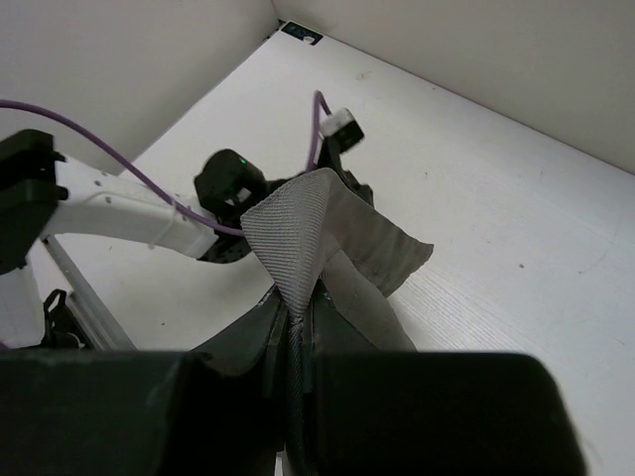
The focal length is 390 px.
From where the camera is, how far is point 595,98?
525 millimetres

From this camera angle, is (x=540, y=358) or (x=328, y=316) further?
(x=540, y=358)

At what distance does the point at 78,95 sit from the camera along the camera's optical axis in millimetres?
703

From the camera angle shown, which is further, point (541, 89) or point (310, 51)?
point (310, 51)

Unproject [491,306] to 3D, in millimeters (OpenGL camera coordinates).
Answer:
(242, -88, -538)

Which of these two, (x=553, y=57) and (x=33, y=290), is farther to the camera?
(x=553, y=57)

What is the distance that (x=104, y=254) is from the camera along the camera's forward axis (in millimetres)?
733

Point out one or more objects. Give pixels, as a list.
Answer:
- clothing [322, 223]

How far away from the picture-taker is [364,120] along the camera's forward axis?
2.391ft

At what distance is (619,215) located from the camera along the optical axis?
551 mm

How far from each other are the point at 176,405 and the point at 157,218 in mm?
424

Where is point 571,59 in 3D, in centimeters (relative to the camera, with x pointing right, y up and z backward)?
(33.6, 24.6, -50.9)

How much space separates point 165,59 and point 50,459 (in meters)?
0.90

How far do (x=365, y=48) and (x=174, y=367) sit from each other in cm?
87.2

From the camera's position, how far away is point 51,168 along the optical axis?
0.35m

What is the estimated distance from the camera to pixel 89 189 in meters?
0.37

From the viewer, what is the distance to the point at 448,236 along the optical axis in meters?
0.60

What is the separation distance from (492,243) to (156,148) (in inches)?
26.99
